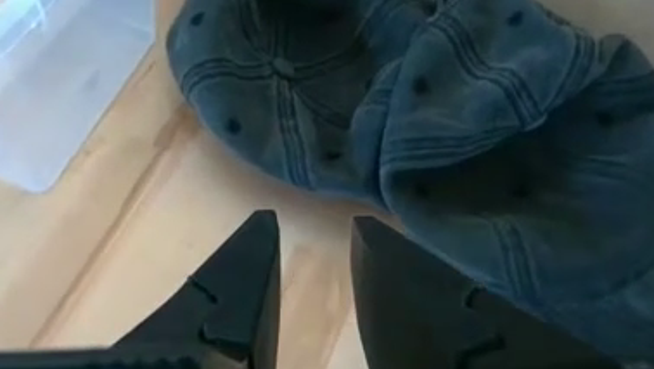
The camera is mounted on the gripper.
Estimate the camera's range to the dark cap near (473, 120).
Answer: 31.4 cm
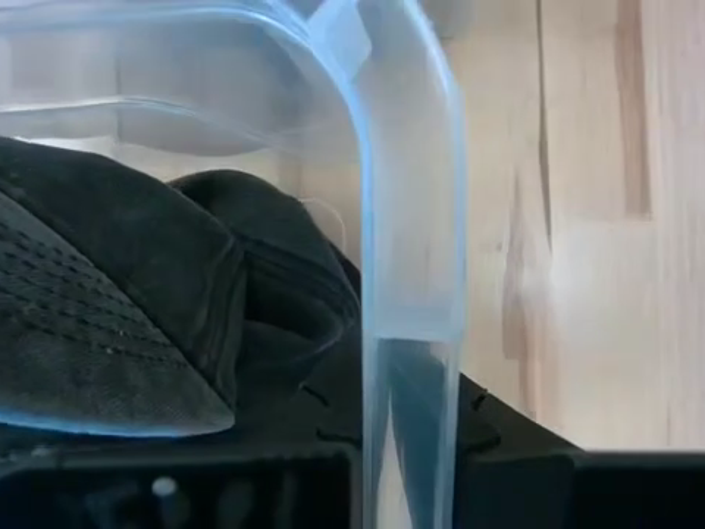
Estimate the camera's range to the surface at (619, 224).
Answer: 22.8 cm
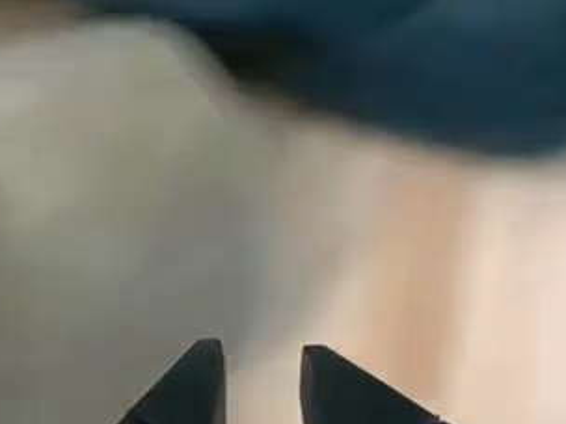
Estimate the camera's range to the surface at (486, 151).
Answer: 24.9 cm
